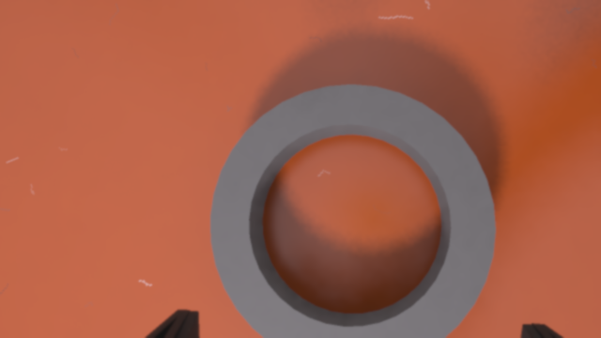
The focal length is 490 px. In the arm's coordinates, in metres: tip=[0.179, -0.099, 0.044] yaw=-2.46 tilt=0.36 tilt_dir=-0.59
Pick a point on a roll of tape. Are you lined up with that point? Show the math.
Roll of tape: pixel (391, 126)
Going straight down, the gripper lands at: (363, 283)
Offset right in the image ~ 0.009 m
Offset up in the image ~ 0.062 m
Image right, in the arm's axes = (cos(yaw), sin(yaw)) = (cos(-2.46), sin(-2.46)) = (-0.777, -0.630)
Image up, in the arm's axes = (-sin(yaw), cos(yaw)) = (0.630, -0.777)
Move = offset right * image right + offset up * image up = 0.009 * (-0.777, -0.630) + 0.062 * (0.630, -0.777) = (0.032, -0.054) m
Target = tip + move = (0.179, -0.099) + (0.032, -0.054) = (0.211, -0.153) m
Length of the move = sqrt(0.032**2 + (-0.054)**2) = 0.063 m
Lined up (within 0.02 m)? 0.063 >= 0.02, so no
